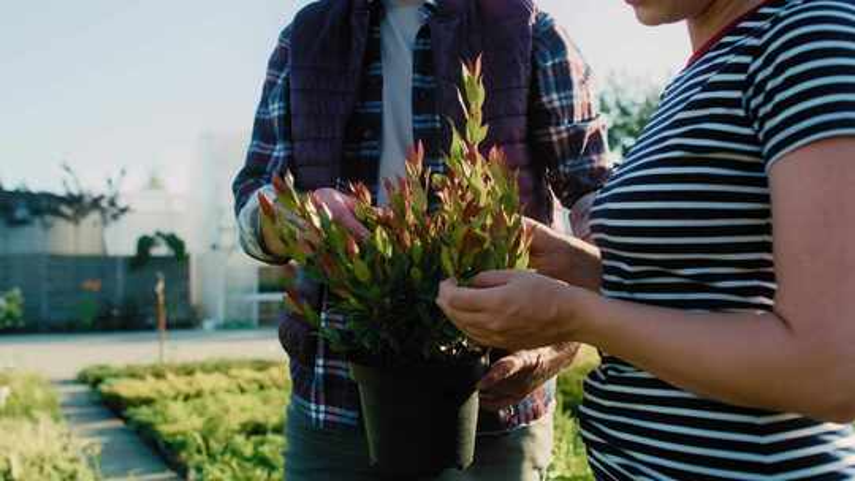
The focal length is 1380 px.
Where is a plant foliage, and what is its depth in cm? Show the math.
Position in the image: (409, 247)
Endpoints: (323, 333), (501, 155)
Span in the image = sqrt((501 - 323)^2 + (333 - 155)^2) = 252 px
Actual span: about 33.0 cm
Depth = focal length * actual span / span in the image = 1380 * 33.0 / 252 = 180.7 cm
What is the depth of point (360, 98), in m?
2.355
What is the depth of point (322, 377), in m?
2.281
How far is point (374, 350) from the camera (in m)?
1.865
